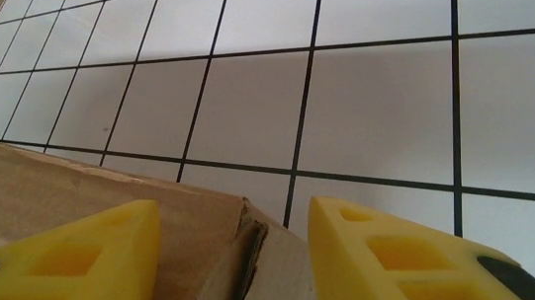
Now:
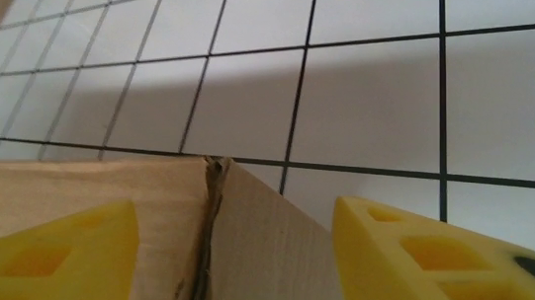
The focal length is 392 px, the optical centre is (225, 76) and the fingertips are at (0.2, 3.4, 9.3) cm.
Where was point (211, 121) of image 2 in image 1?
[215, 126]
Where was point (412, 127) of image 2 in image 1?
[424, 135]
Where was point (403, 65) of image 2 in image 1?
[415, 69]
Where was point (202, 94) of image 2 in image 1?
[204, 97]
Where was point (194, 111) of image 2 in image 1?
[197, 114]
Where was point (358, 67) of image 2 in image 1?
[367, 71]
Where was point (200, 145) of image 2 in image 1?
[204, 151]
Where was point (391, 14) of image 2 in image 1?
[400, 14]
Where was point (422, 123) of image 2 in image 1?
[435, 131]
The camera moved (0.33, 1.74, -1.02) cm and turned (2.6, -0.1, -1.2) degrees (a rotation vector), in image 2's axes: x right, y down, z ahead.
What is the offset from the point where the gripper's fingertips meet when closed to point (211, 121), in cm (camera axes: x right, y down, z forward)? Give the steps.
Match in image 1: (215, 126)
Lens distortion: small
Without the rotation = (215, 126) rotated by (-2.6, 0.1, 1.2) degrees = (214, 144)
Parallax in y = 144 - 121 = 23 px
Pixels from centre = 144 - 76 = 68 px
Depth = (focal length * move down - pixels from centre * move ahead) / parallax = (392 * 1.74 - 68 * (-1.02)) / 23 = (682.08 - (-69.36)) / 23 = 751.44 / 23 = 32.7 cm
Right of the camera = (x - centre x) * depth / focal length = (211 - 225) * 32.7 / 392 = -1.2 cm
Down from the camera = (y - centre y) * depth / focal length = (121 - 76) * 32.7 / 392 = 3.8 cm
Offset = (right, down, depth) - fingertips = (-1.2, 3.8, 32.7) - (0.2, 3.4, 9.3) = (-1.4, 0.4, 23.4) cm
Is that point where the fingertips would close? no
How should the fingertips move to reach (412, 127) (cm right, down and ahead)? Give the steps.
Match in image 1: (424, 135)
Lens distortion: small
Without the rotation = (424, 135) rotated by (-2.6, 0.1, 1.2) degrees = (425, 158)
Parallax in y = 158 - 127 = 31 px
Pixels from centre = 158 - 76 = 82 px
Depth = (focal length * move down - pixels from centre * move ahead) / parallax = (392 * 1.74 - 82 * (-1.02)) / 31 = (682.08 - (-83.64)) / 31 = 765.72 / 31 = 24.7 cm
Right of the camera = (x - centre x) * depth / focal length = (412 - 225) * 24.7 / 392 = 11.8 cm
Down from the camera = (y - centre y) * depth / focal length = (127 - 76) * 24.7 / 392 = 3.2 cm
Offset = (right, down, depth) - fingertips = (11.8, 3.2, 24.7) - (0.2, 3.4, 9.3) = (11.6, -0.2, 15.4) cm
Is that point where the fingertips would close? no
